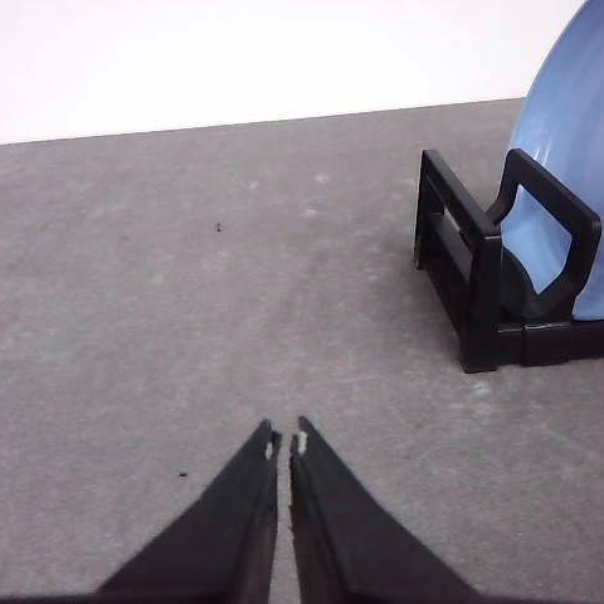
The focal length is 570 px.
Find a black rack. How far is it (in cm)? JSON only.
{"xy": [503, 321], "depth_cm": 30.2}
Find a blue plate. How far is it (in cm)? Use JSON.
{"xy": [593, 122], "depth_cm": 35.0}
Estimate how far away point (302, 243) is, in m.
0.435
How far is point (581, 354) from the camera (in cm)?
30.0
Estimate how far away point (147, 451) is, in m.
0.274
